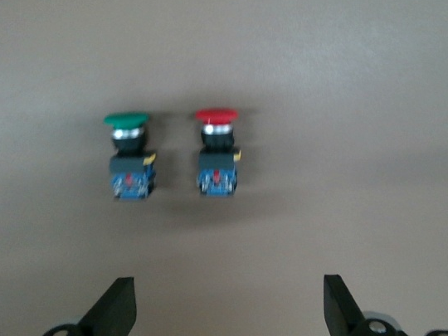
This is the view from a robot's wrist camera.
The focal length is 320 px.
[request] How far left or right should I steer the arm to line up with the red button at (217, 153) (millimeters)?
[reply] left by 19 millimeters
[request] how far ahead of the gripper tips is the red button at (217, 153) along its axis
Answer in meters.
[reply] 0.139 meters
